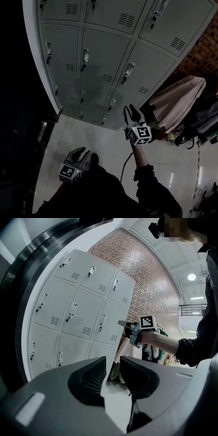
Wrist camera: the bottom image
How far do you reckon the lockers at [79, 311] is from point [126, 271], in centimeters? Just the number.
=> 142.5
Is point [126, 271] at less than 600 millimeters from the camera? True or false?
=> false
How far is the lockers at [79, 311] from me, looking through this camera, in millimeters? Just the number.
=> 534
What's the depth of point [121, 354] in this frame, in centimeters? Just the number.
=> 101.1
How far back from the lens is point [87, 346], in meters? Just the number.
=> 0.584
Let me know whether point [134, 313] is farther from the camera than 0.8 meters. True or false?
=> true
